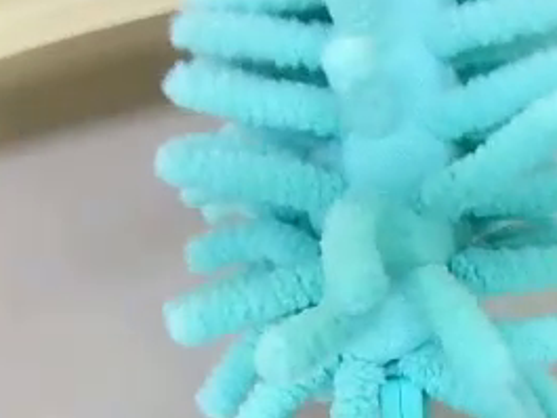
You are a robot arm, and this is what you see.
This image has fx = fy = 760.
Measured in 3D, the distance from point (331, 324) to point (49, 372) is 311 mm.
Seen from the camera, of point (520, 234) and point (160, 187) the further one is point (160, 187).
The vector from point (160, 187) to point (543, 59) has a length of 298 mm.
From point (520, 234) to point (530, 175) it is 11 mm.
